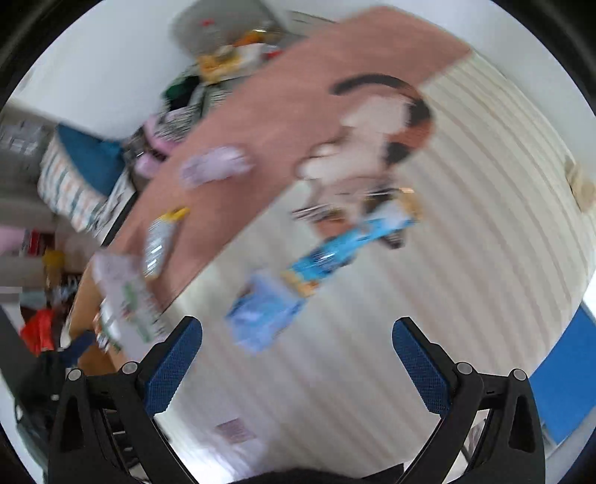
proximity winner the cream ribbed bedspread at (428, 317) vs the point at (208, 417) = The cream ribbed bedspread at (428, 317)
the point at (233, 298) depth = 311 mm
farther item, the white printed package at (127, 298) vs the point at (427, 219) = The white printed package at (127, 298)
the white printed package at (127, 298)–the pink blanket at (283, 123) distance = 374 mm
